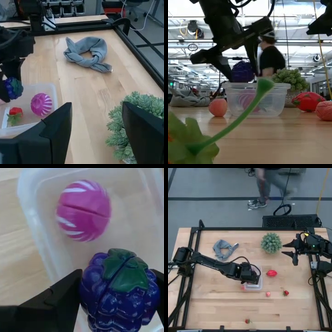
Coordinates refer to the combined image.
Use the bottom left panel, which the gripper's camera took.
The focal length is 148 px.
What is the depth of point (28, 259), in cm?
15.0
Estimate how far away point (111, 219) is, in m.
0.177
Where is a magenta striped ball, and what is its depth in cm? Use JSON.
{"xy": [83, 211], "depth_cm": 11.9}
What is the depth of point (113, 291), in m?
0.069
